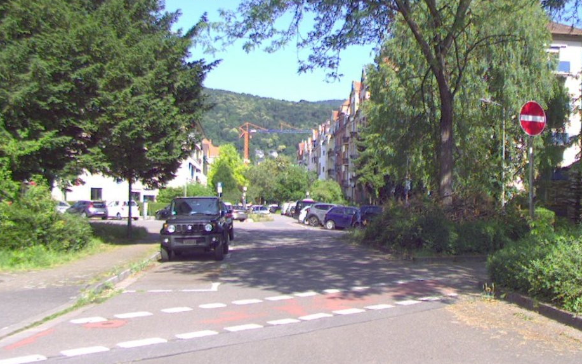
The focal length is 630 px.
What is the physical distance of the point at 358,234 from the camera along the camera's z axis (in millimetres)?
23537

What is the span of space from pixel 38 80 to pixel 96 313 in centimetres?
972

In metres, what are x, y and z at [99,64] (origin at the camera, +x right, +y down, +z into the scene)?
(-5.01, -2.96, 17.04)

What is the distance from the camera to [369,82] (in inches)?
1679

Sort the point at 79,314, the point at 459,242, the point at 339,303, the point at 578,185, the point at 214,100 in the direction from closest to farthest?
the point at 79,314, the point at 339,303, the point at 459,242, the point at 214,100, the point at 578,185

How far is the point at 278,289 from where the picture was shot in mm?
10748

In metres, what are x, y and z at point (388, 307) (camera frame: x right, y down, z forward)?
(1.39, 1.72, 8.82)

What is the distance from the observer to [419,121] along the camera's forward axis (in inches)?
991

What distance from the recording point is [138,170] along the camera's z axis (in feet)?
66.6

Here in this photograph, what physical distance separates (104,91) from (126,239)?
22.8ft

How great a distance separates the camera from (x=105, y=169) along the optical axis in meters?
20.0

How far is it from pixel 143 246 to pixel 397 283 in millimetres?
10534

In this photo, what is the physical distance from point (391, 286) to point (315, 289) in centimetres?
134

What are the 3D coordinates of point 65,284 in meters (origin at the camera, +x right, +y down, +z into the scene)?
(-3.73, 1.64, 10.61)

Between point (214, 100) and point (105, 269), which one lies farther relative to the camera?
point (214, 100)

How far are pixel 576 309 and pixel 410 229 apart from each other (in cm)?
821

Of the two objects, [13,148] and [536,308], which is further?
[13,148]

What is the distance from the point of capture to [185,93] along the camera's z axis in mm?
20370

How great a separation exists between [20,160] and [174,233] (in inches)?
180

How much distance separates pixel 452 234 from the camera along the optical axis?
15605 millimetres

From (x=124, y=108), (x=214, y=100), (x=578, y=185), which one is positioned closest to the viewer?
(x=124, y=108)

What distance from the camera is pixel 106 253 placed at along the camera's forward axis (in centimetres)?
1691

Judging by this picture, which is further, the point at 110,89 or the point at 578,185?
the point at 578,185
